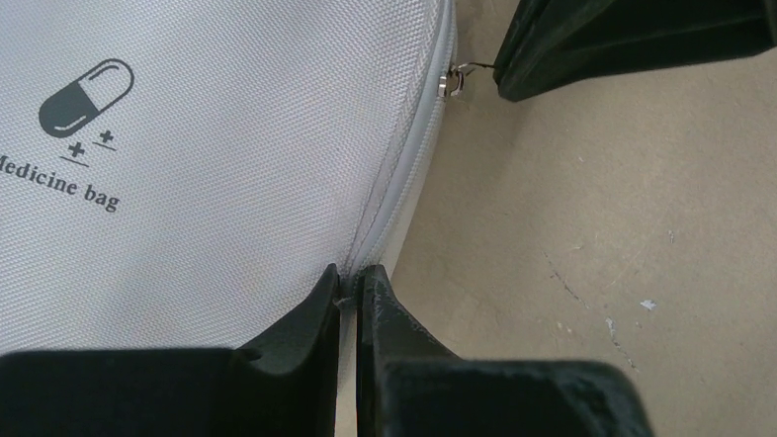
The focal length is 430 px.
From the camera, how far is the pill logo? 18.5 cm
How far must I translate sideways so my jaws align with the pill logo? Left by 12.7 cm
